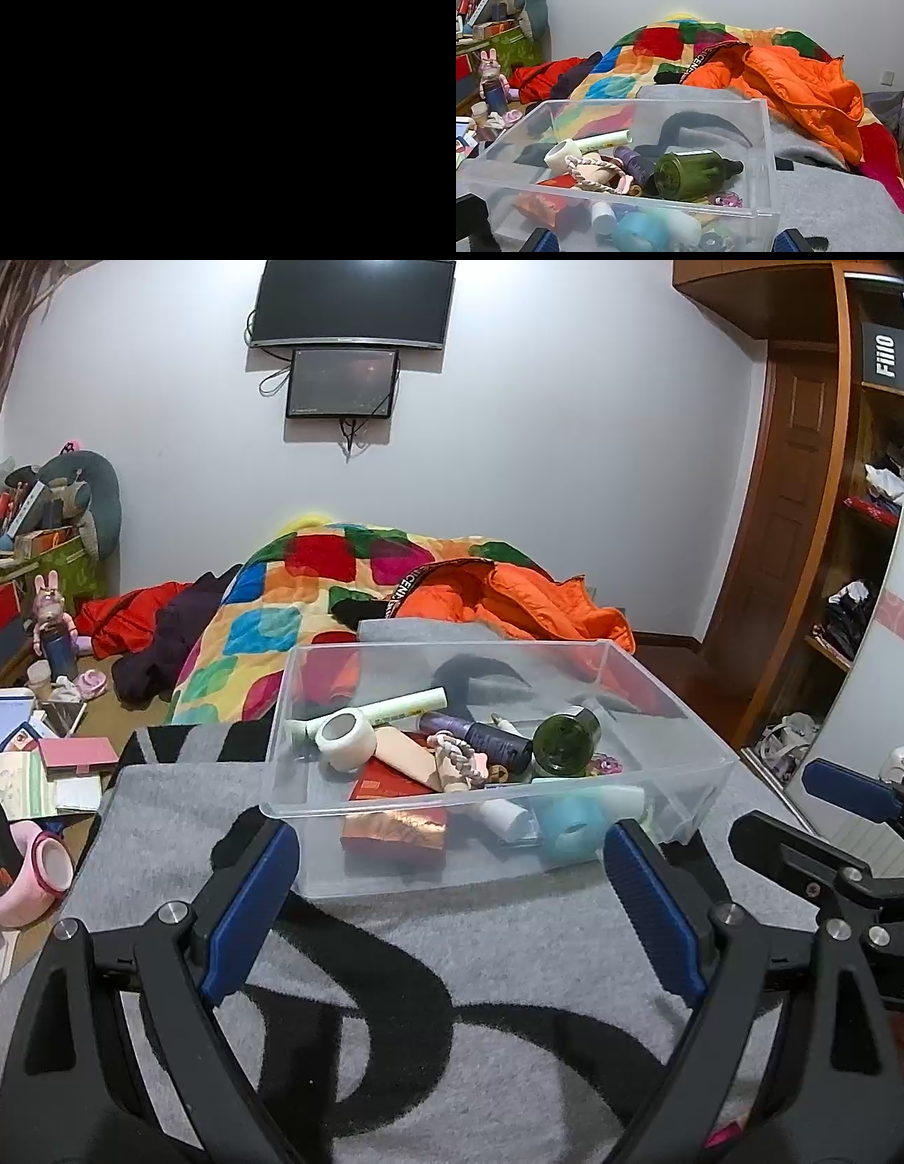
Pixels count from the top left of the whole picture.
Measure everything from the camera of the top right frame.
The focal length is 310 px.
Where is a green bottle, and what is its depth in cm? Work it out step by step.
Pixel: (686, 176)
Edge pixels: (696, 151), (700, 196)
Size in the image = √((700 - 696)² + (196 - 151)²) = 45 px
True size ≈ 3.9 cm
Depth = focal length × true size / size in the image = 310 × 3.9 / 45 = 26.9 cm
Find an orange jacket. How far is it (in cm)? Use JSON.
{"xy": [811, 90], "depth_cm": 53.5}
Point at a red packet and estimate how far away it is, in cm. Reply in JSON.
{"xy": [550, 200], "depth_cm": 20.8}
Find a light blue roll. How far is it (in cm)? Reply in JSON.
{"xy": [643, 231], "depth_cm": 20.1}
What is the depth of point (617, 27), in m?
1.803
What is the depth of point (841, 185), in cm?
29.1
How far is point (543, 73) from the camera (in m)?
1.276
